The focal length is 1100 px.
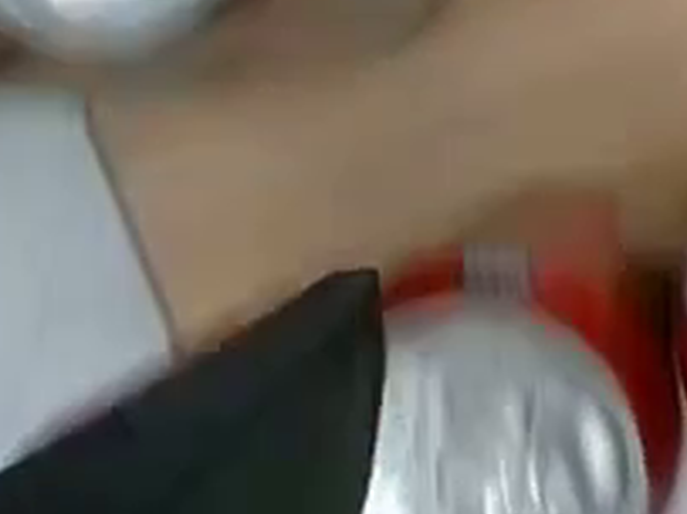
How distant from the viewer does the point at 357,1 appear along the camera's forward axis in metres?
0.216

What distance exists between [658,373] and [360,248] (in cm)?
13.5

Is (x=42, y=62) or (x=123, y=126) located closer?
(x=42, y=62)

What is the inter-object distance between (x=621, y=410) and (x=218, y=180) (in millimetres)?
167

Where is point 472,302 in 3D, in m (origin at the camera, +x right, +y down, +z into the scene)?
(0.020, 0.007, 0.170)

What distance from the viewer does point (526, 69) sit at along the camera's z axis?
0.279 meters

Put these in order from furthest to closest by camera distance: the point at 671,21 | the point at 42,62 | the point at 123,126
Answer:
the point at 123,126, the point at 671,21, the point at 42,62

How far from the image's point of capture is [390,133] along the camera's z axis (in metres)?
0.293

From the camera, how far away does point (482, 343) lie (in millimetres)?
170

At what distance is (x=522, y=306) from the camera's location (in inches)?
6.63

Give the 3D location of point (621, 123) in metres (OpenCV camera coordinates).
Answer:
(0.072, -0.034, 0.274)

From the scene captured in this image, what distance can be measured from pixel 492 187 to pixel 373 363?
7.45 inches

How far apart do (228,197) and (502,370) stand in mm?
153

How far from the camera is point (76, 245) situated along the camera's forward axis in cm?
37.4

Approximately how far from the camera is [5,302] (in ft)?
1.264

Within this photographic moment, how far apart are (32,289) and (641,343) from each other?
25.3 centimetres

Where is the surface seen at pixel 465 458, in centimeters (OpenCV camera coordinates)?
(2.0, 3.1, 17.3)

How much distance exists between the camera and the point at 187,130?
307 millimetres

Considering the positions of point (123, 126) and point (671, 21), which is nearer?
point (671, 21)

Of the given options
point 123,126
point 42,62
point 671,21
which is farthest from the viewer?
point 123,126

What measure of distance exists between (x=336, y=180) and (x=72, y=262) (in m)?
0.114

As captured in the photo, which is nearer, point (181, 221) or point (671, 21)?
point (671, 21)

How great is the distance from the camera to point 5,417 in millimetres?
393
